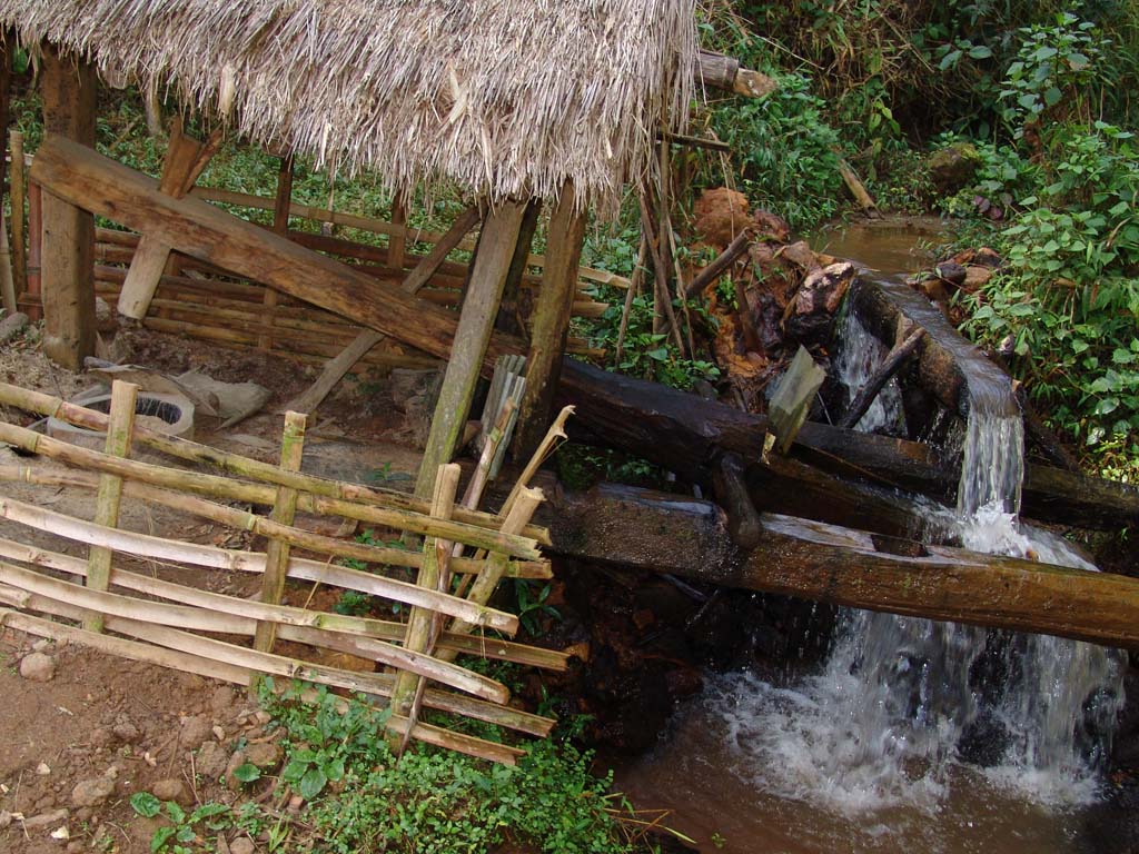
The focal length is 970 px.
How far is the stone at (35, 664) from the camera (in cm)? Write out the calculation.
Endpoints: (19, 666), (55, 666)
Physical size ≈ 13.9 cm
Apparent size = 55 - 19 = 36 px
Distance from the camera = focal length · physical size / apparent size = 970 · 13.9 / 36 = 374.5 cm
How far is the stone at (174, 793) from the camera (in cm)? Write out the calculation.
Endpoints: (151, 785), (193, 795)
Physical size ≈ 15.7 cm
Apparent size = √((193 - 151)² + (795 - 785)²) = 43 px
Distance from the camera = focal length · physical size / apparent size = 970 · 15.7 / 43 = 354.2 cm
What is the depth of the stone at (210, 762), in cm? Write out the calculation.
Endpoints: (212, 740), (212, 778)
Physical size ≈ 14.0 cm
Apparent size = 778 - 740 = 38 px
Distance from the camera = focal length · physical size / apparent size = 970 · 14.0 / 38 = 357.4 cm
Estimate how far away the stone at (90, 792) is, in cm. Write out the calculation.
Endpoints: (70, 797), (115, 787)
Physical size ≈ 16.0 cm
Apparent size = √((115 - 70)² + (797 - 787)²) = 46 px
Distance from the camera = focal length · physical size / apparent size = 970 · 16.0 / 46 = 337.4 cm
